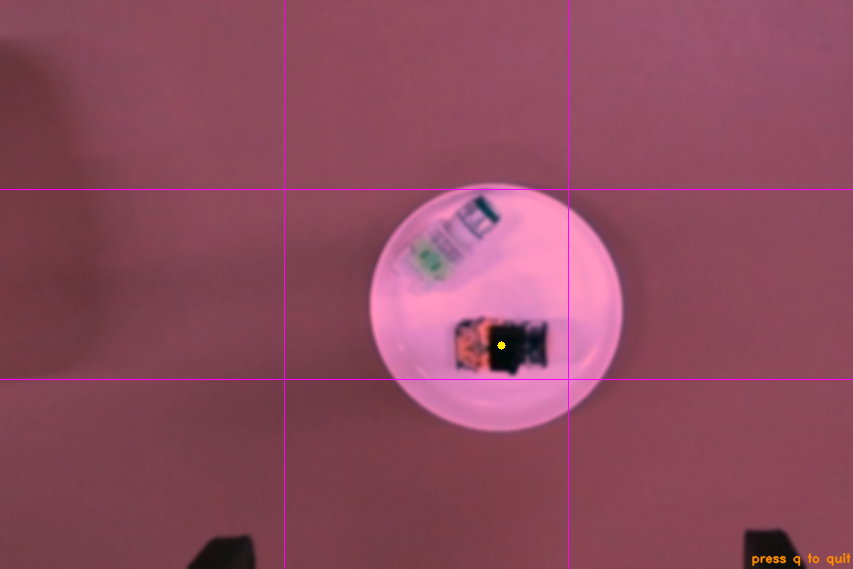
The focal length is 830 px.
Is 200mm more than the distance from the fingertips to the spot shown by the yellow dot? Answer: no
